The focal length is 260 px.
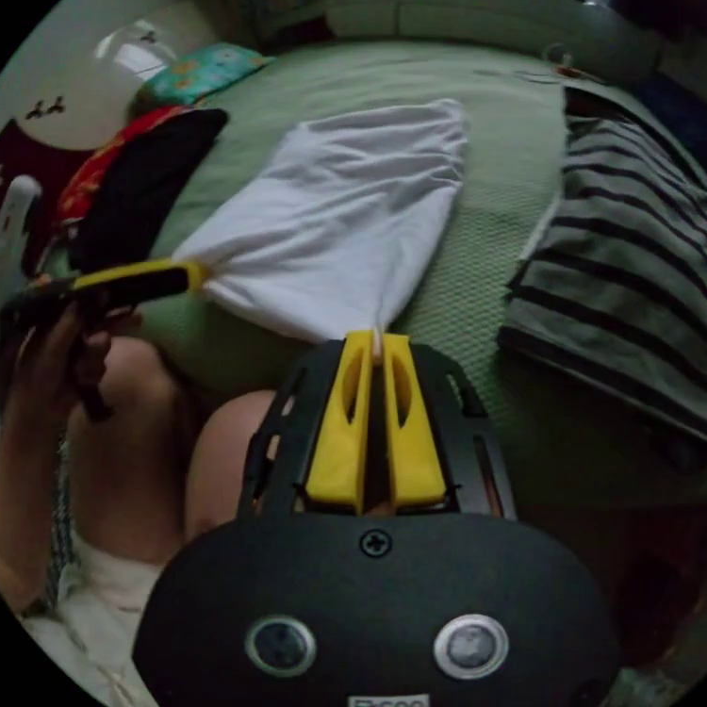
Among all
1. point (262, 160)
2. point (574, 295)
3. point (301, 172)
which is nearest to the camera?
point (574, 295)

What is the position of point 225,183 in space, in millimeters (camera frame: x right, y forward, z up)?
(-254, 417, 319)

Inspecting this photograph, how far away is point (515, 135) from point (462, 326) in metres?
0.40

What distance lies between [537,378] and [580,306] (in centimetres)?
7.5

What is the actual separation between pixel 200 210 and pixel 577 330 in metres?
0.58

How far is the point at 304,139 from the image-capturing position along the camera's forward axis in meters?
0.35

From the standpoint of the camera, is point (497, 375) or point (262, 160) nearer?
point (497, 375)

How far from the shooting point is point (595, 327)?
0.491ft

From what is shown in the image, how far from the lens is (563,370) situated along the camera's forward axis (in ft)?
0.54

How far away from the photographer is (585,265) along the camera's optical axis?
15.5cm

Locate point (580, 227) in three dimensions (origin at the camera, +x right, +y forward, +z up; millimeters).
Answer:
(192, 157, 109)

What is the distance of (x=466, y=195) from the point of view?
0.28 metres

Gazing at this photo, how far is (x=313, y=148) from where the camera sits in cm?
33.5

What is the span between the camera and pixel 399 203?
0.953 ft

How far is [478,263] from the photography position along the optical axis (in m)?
0.25

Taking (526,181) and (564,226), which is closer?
(564,226)

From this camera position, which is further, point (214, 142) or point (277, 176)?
point (214, 142)

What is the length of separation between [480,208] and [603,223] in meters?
0.15

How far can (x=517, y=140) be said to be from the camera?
0.30 m

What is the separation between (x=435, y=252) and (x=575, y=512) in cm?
30.6

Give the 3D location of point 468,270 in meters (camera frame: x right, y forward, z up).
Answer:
(0.118, 0.249, 0.087)

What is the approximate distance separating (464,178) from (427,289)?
7.49 inches

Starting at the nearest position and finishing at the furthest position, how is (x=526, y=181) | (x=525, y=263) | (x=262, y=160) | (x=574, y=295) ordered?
(x=574, y=295) < (x=525, y=263) < (x=526, y=181) < (x=262, y=160)
